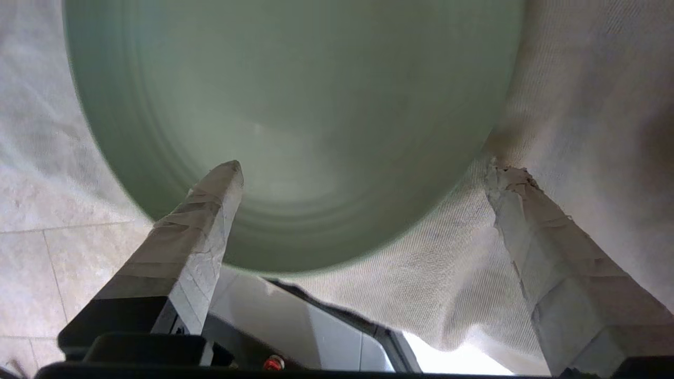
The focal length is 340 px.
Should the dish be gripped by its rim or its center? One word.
Rim
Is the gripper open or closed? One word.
Open
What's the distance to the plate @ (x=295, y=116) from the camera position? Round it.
approx. 0.16 metres
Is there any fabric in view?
Yes, there is a pale, textured cloth in view.
